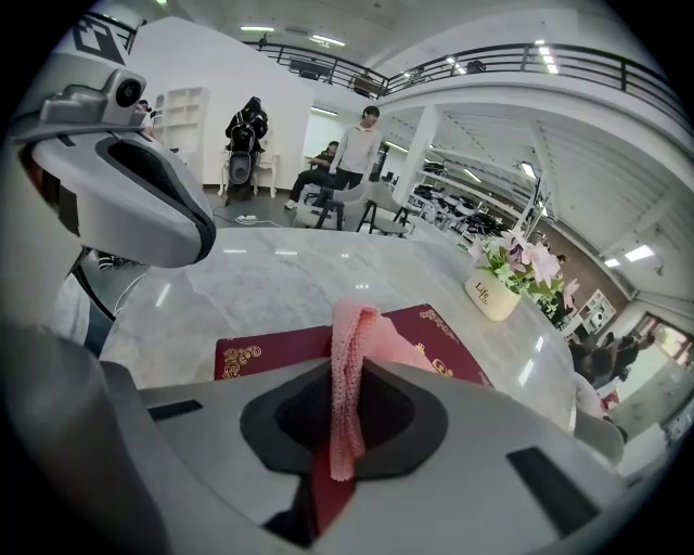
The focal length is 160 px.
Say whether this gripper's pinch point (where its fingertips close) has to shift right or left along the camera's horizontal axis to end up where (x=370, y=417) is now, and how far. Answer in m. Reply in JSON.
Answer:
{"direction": "right", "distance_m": 0.018}

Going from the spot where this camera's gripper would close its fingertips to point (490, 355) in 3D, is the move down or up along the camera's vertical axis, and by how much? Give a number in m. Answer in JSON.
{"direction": "down", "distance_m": 0.082}

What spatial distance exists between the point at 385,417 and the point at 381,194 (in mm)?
1834

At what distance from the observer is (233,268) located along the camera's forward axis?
0.685 ft

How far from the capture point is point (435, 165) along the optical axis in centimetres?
230.3

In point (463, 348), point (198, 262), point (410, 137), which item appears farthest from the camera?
point (410, 137)

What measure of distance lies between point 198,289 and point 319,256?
0.639 feet

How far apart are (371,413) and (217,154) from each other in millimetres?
3778

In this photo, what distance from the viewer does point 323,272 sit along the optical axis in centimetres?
26.0

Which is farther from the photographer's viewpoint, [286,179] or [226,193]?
[286,179]

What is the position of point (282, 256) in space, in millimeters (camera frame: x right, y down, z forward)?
(-115, -33, 263)

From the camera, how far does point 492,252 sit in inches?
10.58

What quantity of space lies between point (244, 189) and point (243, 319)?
292.0 centimetres

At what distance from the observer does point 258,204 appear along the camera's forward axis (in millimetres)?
2273

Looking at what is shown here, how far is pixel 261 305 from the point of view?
7.09 inches

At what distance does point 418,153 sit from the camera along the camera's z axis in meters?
2.308

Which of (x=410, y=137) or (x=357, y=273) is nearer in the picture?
(x=357, y=273)

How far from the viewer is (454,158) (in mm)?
2042

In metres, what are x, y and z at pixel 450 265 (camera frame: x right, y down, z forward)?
(0.307, -0.033, 0.456)

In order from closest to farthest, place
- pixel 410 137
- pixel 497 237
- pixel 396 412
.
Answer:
1. pixel 396 412
2. pixel 497 237
3. pixel 410 137

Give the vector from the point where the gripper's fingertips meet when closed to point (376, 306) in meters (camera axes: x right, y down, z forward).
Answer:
(0.045, -0.009, 0.127)

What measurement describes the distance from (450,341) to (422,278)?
0.662 feet

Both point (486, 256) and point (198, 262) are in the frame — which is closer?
point (198, 262)

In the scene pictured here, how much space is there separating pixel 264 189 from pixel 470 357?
355.6 cm

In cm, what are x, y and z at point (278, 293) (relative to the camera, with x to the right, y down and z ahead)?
(-9.4, 2.3, 20.1)

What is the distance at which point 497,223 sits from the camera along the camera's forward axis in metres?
1.564

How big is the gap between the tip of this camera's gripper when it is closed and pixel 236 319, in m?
0.127
